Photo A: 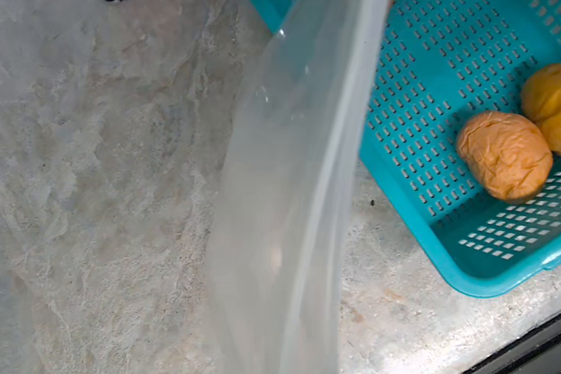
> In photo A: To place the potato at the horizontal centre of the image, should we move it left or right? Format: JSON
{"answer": "left"}
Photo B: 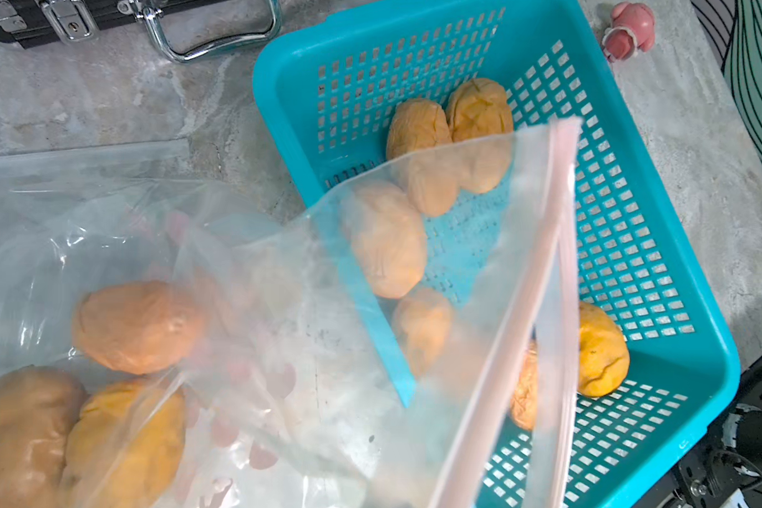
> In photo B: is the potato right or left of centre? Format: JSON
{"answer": "left"}
